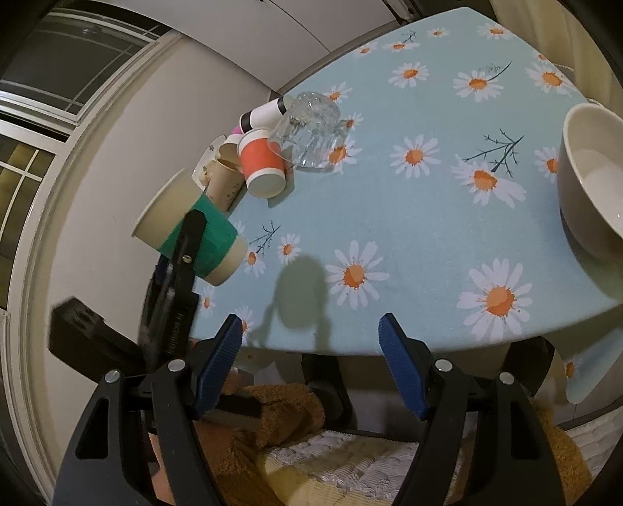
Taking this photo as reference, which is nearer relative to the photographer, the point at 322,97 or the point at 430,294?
the point at 430,294

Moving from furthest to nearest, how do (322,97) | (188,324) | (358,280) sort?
1. (322,97)
2. (358,280)
3. (188,324)

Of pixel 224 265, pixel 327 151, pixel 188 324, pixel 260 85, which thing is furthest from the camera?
pixel 260 85

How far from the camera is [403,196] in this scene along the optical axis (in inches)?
8.13

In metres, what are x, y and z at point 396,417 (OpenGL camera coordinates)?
(0.230, -0.419, -0.497)

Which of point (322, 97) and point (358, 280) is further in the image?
point (322, 97)

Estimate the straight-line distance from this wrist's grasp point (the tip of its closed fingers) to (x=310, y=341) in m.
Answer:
0.118

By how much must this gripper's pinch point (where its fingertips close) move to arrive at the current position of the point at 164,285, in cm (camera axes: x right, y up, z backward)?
(-9.8, 1.8, -1.0)

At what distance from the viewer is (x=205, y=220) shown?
0.547 ft

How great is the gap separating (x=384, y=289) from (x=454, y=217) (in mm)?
87

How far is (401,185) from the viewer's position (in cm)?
21.0

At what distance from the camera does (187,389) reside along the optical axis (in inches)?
2.64

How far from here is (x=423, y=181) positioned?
0.639 feet

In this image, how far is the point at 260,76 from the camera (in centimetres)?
126.5

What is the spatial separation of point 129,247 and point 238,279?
58.7 cm

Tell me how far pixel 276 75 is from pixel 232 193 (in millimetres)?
1427

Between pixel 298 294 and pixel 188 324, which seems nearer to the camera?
pixel 188 324

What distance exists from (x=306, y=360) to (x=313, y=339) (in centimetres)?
50.6

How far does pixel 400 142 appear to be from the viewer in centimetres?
22.0

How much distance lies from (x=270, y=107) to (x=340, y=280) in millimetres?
302

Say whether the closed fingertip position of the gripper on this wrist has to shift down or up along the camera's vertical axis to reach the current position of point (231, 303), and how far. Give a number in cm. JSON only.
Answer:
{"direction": "down", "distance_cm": 3.4}

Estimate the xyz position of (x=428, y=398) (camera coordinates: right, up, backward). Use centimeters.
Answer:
(4.0, -4.7, -6.3)

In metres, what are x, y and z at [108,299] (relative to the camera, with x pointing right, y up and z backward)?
(-0.640, -0.131, -0.555)

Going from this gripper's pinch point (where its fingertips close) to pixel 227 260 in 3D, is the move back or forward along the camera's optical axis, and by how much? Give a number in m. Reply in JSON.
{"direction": "forward", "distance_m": 0.061}

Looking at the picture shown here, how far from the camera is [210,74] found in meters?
1.020

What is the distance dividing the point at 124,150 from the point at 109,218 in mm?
290

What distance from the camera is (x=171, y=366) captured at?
71mm
